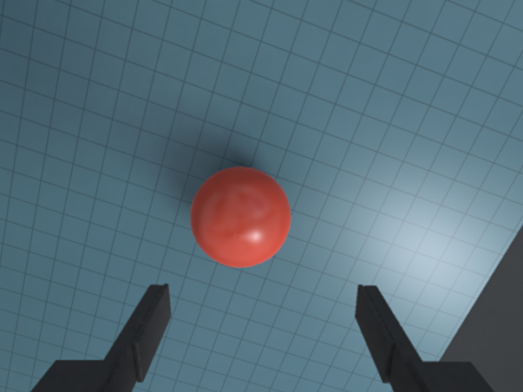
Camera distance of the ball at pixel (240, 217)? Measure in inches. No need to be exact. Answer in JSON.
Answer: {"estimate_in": 6}
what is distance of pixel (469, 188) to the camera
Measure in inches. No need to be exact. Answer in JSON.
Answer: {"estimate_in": 8}
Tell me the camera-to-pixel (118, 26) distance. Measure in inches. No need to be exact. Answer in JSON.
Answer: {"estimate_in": 7}
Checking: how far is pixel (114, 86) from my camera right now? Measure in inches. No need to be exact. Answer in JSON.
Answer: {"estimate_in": 7}
